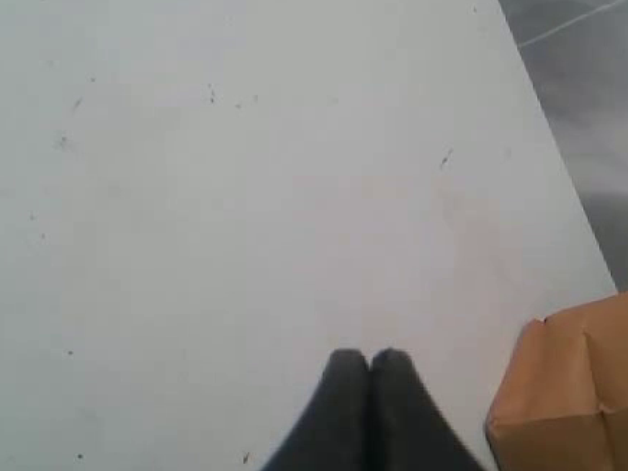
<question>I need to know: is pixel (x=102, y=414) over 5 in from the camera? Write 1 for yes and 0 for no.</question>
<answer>1</answer>
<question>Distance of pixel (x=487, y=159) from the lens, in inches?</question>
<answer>21.2 in.</answer>
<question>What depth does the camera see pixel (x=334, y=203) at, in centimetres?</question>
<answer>35.4 cm.</answer>
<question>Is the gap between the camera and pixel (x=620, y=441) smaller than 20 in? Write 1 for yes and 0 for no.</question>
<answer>1</answer>
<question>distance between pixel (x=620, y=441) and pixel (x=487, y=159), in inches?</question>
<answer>9.2 in.</answer>
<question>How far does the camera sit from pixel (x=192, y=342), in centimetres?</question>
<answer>25.6 cm.</answer>
